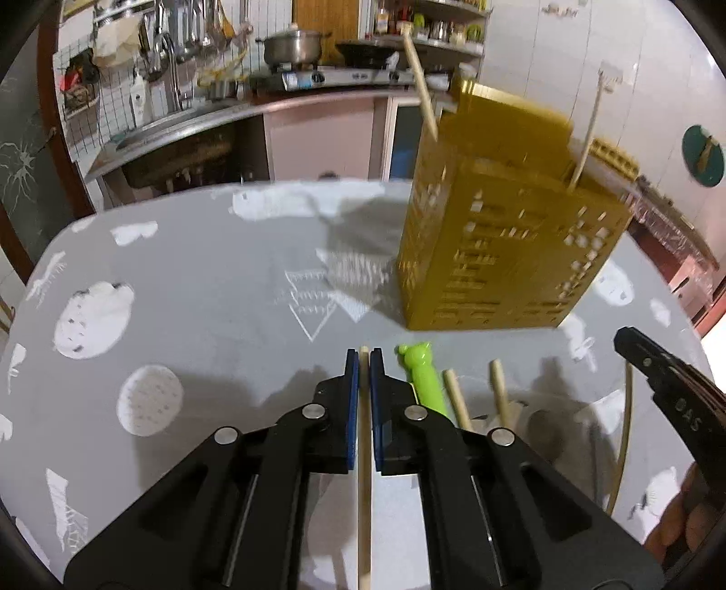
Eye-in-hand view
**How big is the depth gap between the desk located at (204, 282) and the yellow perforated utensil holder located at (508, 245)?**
Close to 71 mm.

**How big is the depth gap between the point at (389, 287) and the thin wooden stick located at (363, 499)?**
Close to 140 mm.

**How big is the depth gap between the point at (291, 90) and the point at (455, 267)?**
Close to 637 mm.

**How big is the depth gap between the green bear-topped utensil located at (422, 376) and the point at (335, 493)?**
Close to 43 mm.

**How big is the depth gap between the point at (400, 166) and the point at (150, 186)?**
Close to 688 mm.

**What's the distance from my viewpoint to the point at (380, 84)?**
Roughly 1039 mm.

